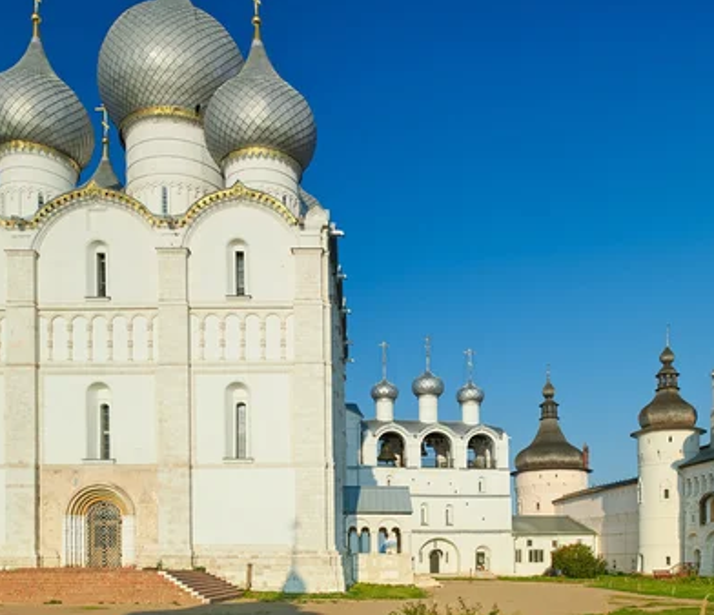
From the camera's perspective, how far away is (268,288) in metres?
27.6

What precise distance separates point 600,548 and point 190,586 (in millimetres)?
36825

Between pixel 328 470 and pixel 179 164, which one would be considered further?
pixel 179 164

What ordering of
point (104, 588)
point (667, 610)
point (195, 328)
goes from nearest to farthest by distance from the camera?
point (667, 610) < point (104, 588) < point (195, 328)

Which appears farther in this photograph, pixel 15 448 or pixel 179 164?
pixel 179 164

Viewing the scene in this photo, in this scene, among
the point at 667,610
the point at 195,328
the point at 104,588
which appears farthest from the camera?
the point at 195,328

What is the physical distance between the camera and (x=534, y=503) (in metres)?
62.5

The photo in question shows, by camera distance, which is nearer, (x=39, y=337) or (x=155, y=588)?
(x=155, y=588)

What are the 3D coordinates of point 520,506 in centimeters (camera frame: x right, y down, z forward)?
(1064, 1302, 6361)

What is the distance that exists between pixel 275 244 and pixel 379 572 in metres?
11.4

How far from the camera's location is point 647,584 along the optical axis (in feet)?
111

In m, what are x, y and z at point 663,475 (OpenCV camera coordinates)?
(14.70, 8.07, 46.61)

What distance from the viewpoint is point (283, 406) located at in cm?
2707

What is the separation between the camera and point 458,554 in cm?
5248

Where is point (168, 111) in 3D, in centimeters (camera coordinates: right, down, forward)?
(-608, -632, 3160)

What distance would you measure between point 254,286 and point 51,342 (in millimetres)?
5859

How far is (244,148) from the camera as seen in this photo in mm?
30644

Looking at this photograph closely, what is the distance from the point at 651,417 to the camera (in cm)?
4758

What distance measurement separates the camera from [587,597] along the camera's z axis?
26044mm

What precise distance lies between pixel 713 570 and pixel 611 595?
16.5 m

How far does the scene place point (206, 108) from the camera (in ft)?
102

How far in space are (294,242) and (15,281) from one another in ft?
25.7

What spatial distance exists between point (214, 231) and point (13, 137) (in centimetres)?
779
